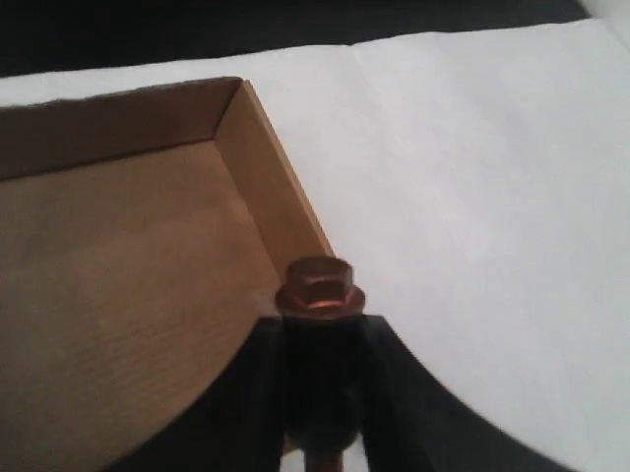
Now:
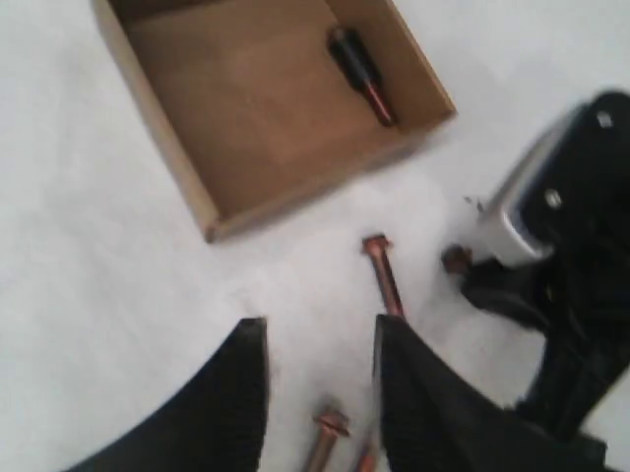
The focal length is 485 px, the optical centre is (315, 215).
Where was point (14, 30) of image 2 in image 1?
out of view
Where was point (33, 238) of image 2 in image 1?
out of view
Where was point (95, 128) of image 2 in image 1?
out of view
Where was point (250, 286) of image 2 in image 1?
out of view
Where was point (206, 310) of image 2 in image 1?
out of view
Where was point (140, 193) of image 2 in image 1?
out of view
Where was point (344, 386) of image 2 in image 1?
out of view
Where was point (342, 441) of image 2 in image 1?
out of view
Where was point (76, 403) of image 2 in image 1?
out of view
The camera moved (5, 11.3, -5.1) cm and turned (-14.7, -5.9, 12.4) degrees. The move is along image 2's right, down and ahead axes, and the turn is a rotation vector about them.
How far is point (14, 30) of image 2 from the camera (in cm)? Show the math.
In image 1: out of view, so can't triangulate
Estimated depth ≈ 23.3 cm
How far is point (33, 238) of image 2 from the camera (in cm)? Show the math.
In image 1: out of view, so can't triangulate
Estimated depth ≈ 21.8 cm
